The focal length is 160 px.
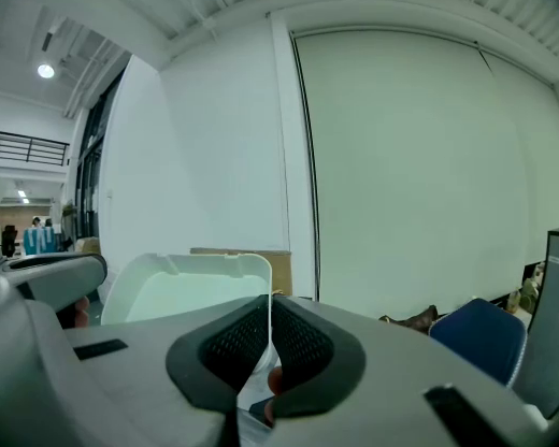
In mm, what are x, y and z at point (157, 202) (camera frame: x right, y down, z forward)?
(-883, -140, 994)

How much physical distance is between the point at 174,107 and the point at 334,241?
1.501 meters

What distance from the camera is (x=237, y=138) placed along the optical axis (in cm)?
81.1

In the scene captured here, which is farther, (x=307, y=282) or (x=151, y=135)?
(x=151, y=135)

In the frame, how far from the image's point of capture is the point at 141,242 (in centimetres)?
107.2

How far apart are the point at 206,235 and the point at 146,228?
0.632 metres

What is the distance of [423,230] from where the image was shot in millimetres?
756

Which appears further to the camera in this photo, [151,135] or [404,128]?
[151,135]

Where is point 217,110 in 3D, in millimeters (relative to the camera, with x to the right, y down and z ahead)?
(-388, -711, 839)

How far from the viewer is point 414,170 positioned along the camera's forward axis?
2.475 ft

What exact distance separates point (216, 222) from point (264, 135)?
0.540 meters

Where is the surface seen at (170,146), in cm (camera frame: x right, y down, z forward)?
(-78.5, -54.3, 94.7)

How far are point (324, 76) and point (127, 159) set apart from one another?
185.4 cm

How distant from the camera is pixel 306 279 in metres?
0.716

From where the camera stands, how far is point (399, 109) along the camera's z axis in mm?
744

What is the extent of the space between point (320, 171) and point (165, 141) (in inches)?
45.13

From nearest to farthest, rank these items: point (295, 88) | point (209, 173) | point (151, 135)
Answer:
point (295, 88)
point (209, 173)
point (151, 135)

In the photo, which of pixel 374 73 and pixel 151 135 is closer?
pixel 374 73

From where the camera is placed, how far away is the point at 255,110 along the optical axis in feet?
2.547

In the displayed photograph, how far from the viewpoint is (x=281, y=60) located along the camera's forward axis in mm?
693

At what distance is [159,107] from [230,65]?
2.398 ft

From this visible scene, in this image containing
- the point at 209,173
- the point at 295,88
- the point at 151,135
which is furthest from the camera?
the point at 151,135

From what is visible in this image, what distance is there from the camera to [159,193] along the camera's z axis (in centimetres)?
98.5
